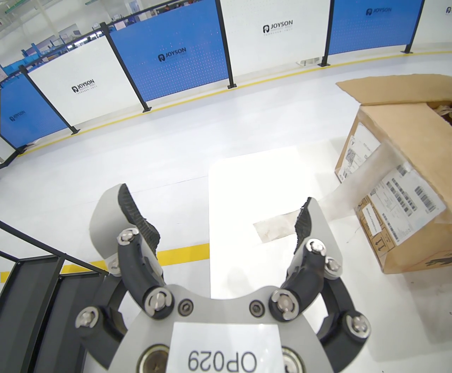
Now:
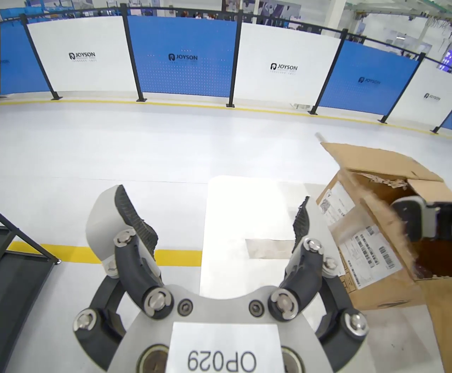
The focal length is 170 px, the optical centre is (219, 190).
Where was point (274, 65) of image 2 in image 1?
[266, 27]
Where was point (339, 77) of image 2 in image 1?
[343, 16]
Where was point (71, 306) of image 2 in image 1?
[126, 311]
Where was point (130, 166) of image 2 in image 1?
[150, 174]
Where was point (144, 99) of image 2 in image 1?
[149, 107]
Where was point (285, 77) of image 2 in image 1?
[282, 35]
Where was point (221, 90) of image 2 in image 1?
[218, 74]
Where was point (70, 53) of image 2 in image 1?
[72, 87]
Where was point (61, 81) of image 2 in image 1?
[73, 115]
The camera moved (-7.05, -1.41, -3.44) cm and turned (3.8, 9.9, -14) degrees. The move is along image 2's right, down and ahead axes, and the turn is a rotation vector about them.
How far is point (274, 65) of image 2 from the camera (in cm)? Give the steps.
Match in image 1: (266, 27)
Lens distortion: too large to triangulate
Depth by eye ≈ 237.2 cm
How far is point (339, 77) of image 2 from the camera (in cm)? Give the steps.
Match in image 1: (343, 16)
Lens distortion: too large to triangulate
Depth by eye ≈ 247.6 cm
